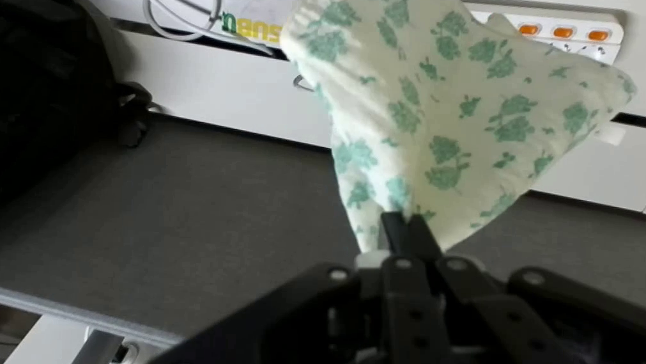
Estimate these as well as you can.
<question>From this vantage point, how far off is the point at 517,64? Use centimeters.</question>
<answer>19.7</answer>
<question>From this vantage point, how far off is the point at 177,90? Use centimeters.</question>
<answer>85.9</answer>
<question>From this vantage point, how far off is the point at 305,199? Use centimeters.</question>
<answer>80.0</answer>
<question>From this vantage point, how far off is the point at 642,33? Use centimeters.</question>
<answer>63.5</answer>
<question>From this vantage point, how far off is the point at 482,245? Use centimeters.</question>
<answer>76.1</answer>
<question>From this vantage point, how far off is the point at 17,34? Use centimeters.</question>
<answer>72.2</answer>
